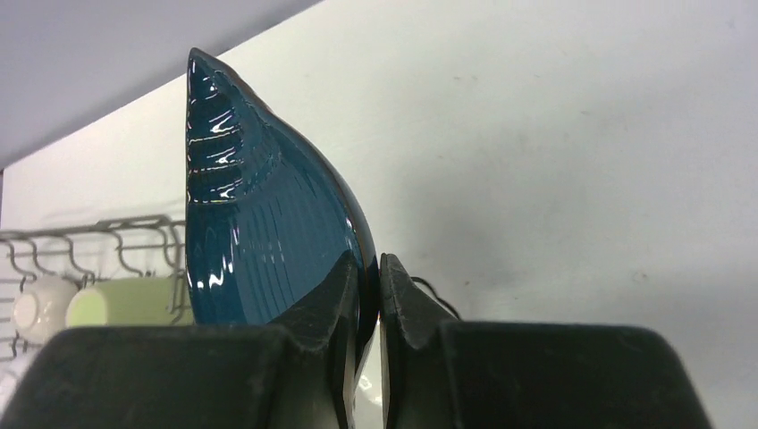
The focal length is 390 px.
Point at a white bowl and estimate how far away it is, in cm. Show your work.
Position in the image: (40, 304)
Edges: (30, 341), (52, 276)
Apparent size = sqrt((52 - 30)^2 + (341 - 276)^2) = 69 px
Physical size ≈ 9.3 cm
Distance from the camera = focal length * physical size / apparent size = 390 * 9.3 / 69 = 52.6 cm
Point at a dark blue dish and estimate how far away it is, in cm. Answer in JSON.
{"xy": [274, 214], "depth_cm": 17.2}
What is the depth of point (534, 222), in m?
0.327
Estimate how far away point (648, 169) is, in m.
0.298
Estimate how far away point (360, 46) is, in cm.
43.1
